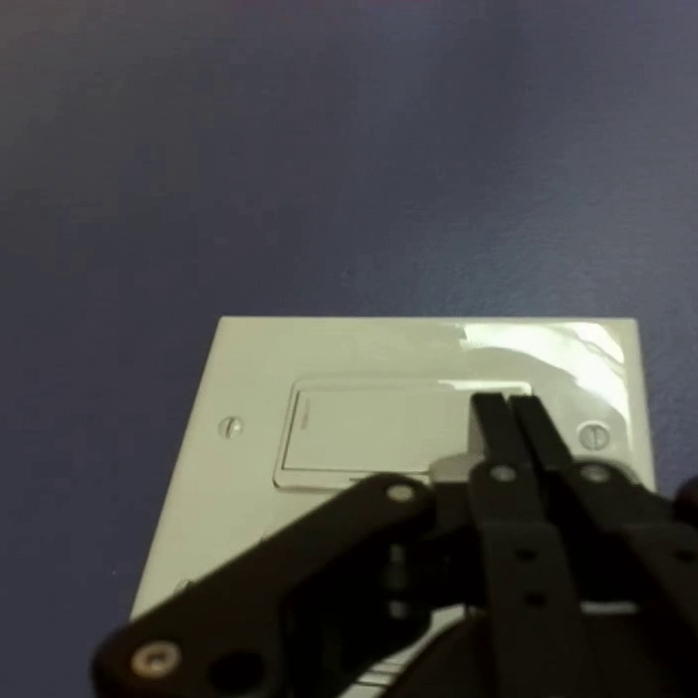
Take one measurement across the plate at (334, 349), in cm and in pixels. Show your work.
Real size: about 12.9 cm
Edge pixels: (174, 467), (640, 353)
Apparent size = sqrt((640 - 174)^2 + (467 - 353)^2) = 480 px
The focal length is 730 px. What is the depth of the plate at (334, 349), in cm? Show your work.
Depth = focal length * real size / apparent size = 730 * 12.9 / 480 = 19.6 cm
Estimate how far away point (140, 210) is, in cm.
26.9
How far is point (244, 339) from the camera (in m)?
0.220
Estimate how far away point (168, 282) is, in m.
0.244
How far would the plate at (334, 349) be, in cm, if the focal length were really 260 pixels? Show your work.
Depth = focal length * real size / apparent size = 260 * 12.9 / 480 = 7.0 cm
